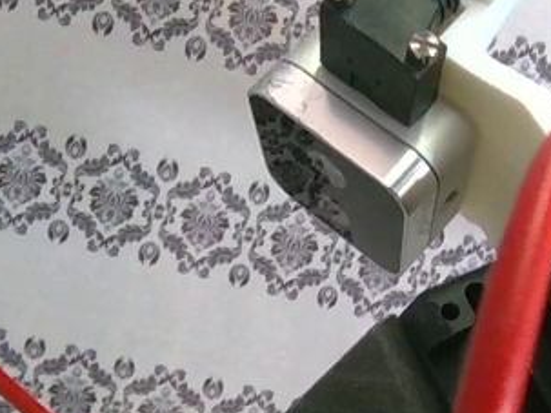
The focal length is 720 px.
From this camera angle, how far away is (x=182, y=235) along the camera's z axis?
0.476m

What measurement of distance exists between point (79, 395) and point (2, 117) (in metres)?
0.183

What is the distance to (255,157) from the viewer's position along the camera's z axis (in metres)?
0.471

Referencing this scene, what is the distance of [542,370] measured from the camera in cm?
10.1

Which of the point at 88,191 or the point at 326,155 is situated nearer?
the point at 326,155

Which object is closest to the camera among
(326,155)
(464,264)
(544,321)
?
(544,321)

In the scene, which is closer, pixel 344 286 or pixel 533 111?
pixel 533 111

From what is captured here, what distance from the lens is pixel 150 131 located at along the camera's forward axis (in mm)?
477

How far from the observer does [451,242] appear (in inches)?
18.16

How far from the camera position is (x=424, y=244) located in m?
0.148

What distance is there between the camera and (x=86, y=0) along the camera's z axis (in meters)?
0.478

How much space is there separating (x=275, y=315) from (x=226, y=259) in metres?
0.049

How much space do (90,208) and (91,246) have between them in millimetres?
24

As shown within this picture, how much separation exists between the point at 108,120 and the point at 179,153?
0.048 m

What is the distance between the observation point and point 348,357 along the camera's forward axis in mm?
103

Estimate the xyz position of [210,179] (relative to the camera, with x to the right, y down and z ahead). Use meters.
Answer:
(-0.040, -0.016, 0.474)

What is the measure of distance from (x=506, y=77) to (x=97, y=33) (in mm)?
394

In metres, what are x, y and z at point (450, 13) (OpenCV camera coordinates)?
(0.032, -0.035, 0.130)

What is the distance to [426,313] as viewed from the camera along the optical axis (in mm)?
109

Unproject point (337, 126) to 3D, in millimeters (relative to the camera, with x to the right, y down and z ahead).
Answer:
(12, -15, 135)

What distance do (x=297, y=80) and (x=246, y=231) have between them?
33.6 centimetres

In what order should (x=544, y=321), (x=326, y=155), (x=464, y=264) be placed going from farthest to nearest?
1. (x=464, y=264)
2. (x=326, y=155)
3. (x=544, y=321)

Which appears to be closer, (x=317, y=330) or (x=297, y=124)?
(x=297, y=124)
